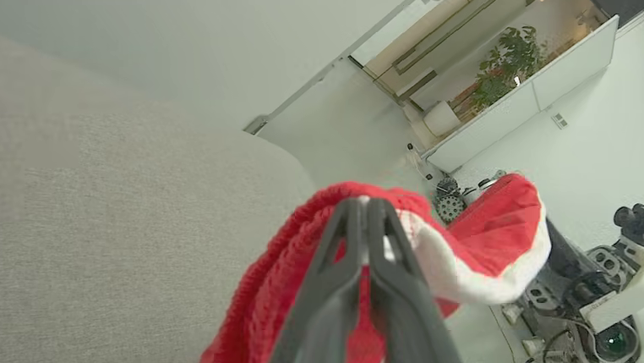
Relative to the camera, the surface at (233,5) sits at a depth of 31.2 in.
Measured from the camera, the surface at (24,195) is 12.8 in away.
From where the picture was taken, the surface at (104,276) is about 13.6 in away.
The surface at (639,145) sits 124.4 in from the camera.
The estimated depth of the surface at (581,221) from the camera is 127.0 in.
